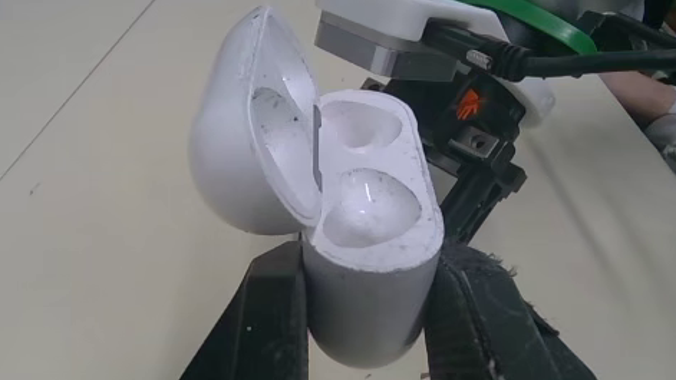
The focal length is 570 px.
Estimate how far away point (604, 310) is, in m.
0.26
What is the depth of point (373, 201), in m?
0.09
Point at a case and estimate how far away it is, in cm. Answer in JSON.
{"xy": [373, 201], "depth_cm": 8.8}
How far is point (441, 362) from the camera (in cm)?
8.1
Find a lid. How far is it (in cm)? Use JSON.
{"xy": [253, 158], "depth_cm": 7.6}
